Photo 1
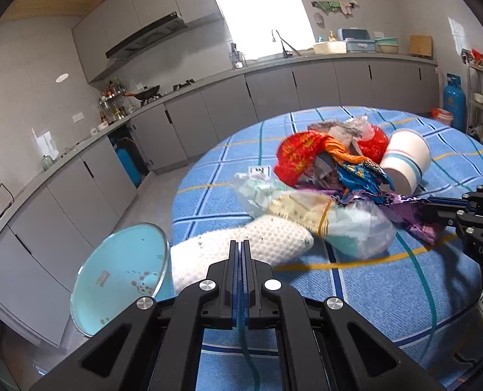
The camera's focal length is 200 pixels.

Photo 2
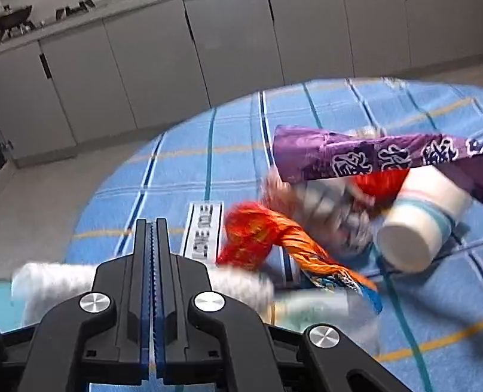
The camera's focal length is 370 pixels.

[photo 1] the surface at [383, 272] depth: 12.4 centimetres
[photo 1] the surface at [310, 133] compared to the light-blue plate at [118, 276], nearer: the surface at [310, 133]
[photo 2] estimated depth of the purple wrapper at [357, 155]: 22.8 centimetres
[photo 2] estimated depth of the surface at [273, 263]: 31.2 centimetres
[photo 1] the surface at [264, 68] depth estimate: 149.1 centimetres
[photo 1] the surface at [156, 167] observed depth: 210.6 centimetres
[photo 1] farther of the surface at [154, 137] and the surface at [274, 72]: the surface at [154, 137]
